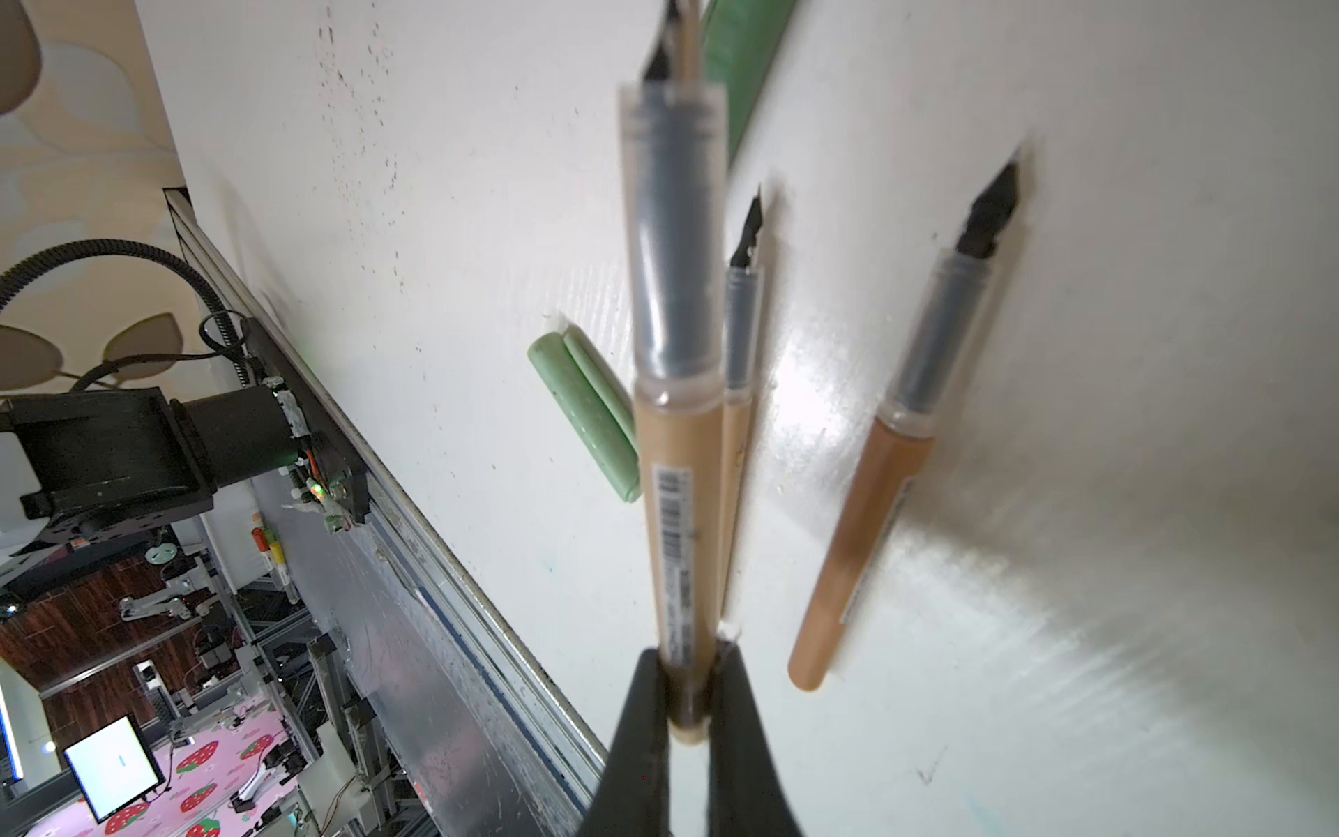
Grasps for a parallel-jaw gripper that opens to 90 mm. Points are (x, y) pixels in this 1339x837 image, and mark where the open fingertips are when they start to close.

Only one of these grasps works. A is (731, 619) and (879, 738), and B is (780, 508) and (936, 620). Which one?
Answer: B

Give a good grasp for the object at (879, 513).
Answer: [[810, 458], [960, 534]]

